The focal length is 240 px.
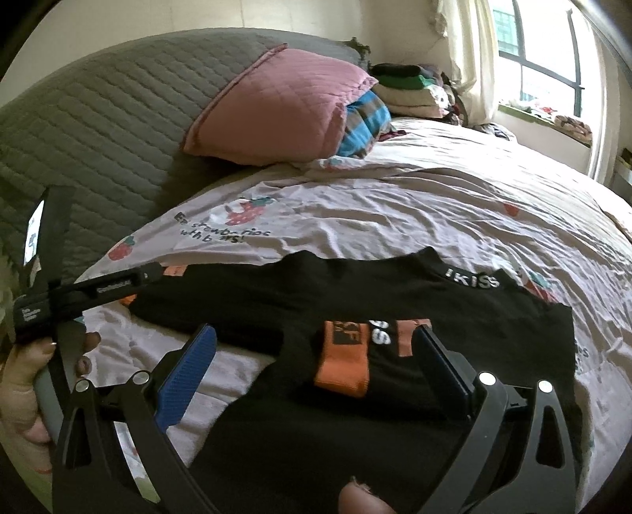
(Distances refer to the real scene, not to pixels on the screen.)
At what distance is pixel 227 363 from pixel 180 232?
1.132ft

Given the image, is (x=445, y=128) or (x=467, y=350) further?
(x=445, y=128)

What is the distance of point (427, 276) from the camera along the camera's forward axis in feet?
1.006

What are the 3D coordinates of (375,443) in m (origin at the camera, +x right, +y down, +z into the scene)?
(0.052, 0.157, 0.158)

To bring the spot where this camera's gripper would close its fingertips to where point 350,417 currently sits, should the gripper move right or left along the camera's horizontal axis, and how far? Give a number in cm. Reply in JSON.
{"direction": "right", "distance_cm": 3.2}

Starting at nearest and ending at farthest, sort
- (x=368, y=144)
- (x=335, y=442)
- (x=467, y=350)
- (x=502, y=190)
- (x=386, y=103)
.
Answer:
(x=335, y=442)
(x=467, y=350)
(x=502, y=190)
(x=368, y=144)
(x=386, y=103)

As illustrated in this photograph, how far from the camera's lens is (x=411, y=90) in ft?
4.098

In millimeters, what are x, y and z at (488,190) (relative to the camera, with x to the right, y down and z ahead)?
(439, -175, 476)

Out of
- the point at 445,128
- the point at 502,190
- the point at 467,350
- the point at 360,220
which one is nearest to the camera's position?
the point at 467,350

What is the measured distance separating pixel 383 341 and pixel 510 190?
0.627m

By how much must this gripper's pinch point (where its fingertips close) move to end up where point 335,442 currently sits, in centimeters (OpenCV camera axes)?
(1.8, 11.7, 3.2)

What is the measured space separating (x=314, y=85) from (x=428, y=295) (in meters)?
0.629

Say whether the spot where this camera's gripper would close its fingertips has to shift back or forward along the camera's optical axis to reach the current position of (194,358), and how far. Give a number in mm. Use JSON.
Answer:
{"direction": "back", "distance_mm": 41}

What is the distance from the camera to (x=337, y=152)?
23.21 inches

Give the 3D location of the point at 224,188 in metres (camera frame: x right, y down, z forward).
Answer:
(-0.221, -0.179, 0.556)

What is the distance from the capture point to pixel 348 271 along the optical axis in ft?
1.100

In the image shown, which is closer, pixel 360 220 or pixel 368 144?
pixel 360 220

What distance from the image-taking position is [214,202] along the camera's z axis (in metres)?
0.531

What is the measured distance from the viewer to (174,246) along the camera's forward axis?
0.428m

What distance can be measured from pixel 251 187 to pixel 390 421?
54.0 cm

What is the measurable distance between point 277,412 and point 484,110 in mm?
2582

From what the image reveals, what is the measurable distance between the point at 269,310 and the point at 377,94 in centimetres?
173.5

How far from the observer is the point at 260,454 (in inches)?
6.08

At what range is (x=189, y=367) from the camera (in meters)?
0.083

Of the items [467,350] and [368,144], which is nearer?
[467,350]

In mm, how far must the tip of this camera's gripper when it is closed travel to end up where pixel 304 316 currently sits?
155

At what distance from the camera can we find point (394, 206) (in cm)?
46.3
